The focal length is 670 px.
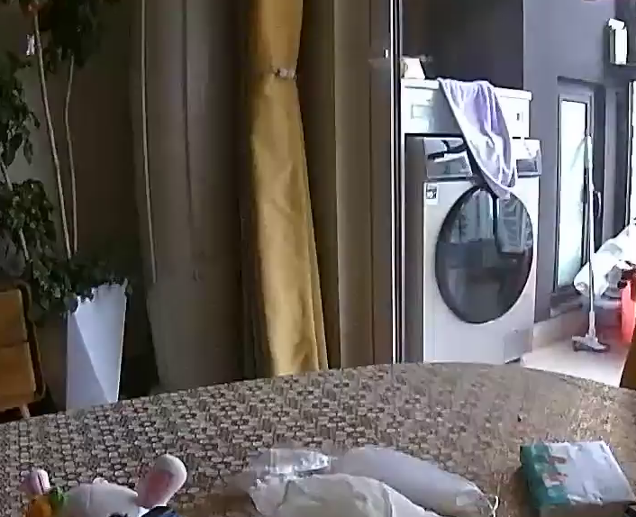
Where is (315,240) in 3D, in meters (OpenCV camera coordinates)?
(-0.007, -0.052, 1.888)

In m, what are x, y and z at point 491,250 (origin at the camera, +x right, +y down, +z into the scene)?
(0.569, -0.031, 2.186)

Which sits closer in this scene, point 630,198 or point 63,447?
point 63,447

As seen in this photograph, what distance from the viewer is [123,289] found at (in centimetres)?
189.2

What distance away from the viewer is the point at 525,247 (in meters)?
2.273

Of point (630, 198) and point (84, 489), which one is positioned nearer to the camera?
point (84, 489)

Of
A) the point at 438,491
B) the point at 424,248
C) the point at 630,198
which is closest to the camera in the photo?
the point at 438,491

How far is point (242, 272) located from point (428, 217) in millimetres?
567

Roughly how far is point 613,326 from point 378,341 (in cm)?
120.8

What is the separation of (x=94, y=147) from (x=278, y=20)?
64.0 centimetres

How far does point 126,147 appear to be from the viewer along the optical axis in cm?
194.6

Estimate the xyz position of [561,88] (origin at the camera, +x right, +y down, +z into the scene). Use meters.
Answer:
(0.927, -0.685, 2.469)

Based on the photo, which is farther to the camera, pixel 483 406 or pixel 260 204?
pixel 260 204

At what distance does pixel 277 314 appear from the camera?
5.946 feet

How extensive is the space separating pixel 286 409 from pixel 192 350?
122.8 centimetres

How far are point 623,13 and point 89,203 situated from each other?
2.317 meters

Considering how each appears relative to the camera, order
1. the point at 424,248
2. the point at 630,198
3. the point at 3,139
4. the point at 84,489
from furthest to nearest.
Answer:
1. the point at 630,198
2. the point at 424,248
3. the point at 3,139
4. the point at 84,489

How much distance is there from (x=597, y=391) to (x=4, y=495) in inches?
26.43

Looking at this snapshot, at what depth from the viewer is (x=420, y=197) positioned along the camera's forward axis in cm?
195.9

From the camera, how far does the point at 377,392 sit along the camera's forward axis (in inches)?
31.21

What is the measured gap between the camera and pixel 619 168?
2.770m

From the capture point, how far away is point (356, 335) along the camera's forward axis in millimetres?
1917

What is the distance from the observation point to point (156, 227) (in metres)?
1.892
